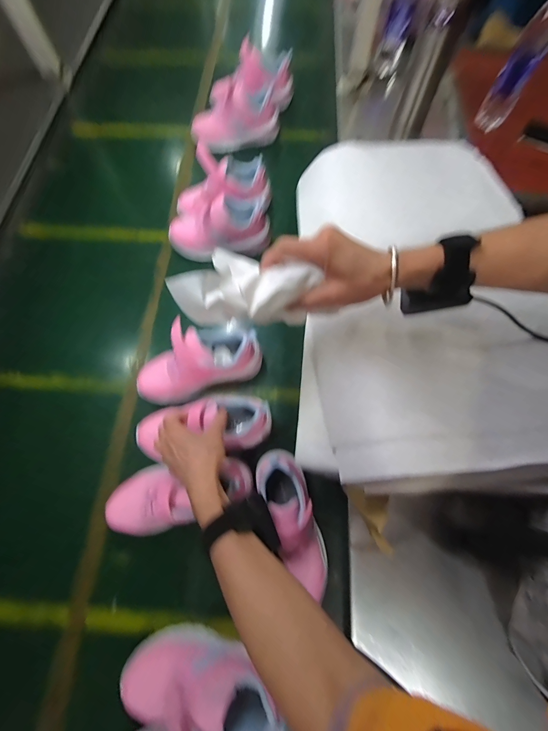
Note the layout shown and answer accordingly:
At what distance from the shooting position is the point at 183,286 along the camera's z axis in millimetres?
300

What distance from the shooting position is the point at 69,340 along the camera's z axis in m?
0.651

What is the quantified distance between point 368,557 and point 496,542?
0.550ft

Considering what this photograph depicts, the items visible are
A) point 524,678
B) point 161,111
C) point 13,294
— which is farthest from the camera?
point 161,111

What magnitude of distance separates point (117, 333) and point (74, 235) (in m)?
0.226

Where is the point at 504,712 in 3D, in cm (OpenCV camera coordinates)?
(30.8, 46.3, 40.8)

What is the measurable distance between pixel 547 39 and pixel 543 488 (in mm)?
859

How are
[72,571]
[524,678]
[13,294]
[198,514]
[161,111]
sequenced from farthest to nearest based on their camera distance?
[161,111] > [13,294] > [72,571] > [524,678] > [198,514]

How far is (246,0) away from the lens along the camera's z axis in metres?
1.306

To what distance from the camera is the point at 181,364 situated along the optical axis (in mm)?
496

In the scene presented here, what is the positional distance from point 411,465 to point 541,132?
930mm

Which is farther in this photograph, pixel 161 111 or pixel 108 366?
pixel 161 111

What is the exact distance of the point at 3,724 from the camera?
663 millimetres

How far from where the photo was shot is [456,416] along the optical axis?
0.352 m

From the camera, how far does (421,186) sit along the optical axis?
53.7 centimetres

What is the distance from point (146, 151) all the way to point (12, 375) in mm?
859

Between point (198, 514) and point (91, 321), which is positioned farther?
point (91, 321)

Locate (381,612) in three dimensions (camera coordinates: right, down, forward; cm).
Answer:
(15.2, 34.8, 43.1)

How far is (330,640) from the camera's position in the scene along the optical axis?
0.247 meters

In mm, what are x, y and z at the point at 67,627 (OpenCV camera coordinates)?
(-306, 387, 453)

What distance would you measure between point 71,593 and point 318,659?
44.5 cm

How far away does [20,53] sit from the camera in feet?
2.568

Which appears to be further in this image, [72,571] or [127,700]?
[72,571]
